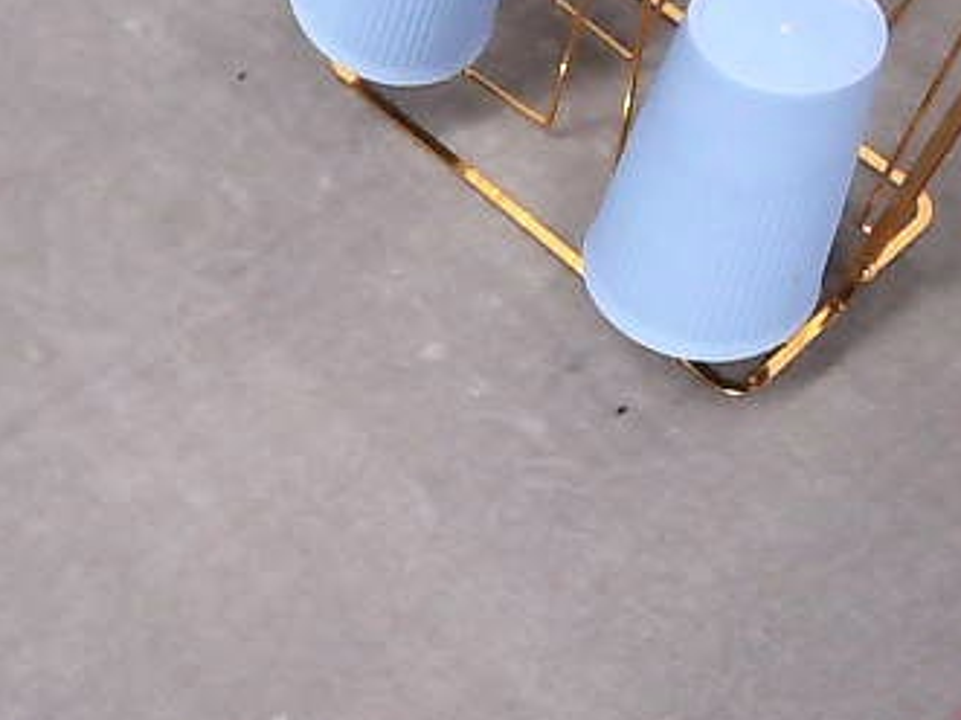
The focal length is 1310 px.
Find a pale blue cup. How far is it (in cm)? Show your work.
Position in the image: (712, 233)
Edge pixels: (639, 114), (844, 203)
Apparent size = √((844 − 639)² + (203 − 114)²) = 223 px
Real size ≈ 6.7 cm
Distance = focal length × real size ÷ apparent size = 1310 × 6.7 ÷ 223 = 39.4 cm
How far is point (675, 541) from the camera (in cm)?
46.8
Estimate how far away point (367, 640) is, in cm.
45.4
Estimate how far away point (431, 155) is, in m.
0.535
